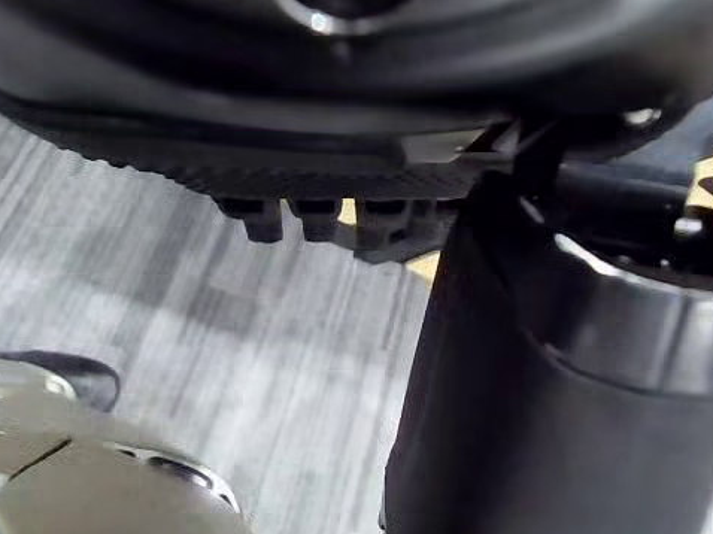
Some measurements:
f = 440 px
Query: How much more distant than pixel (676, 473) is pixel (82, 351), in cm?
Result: 46.0
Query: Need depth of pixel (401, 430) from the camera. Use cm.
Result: 7.6
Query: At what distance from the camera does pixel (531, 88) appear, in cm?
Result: 4.9
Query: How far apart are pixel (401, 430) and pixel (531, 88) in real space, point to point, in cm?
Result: 5.6
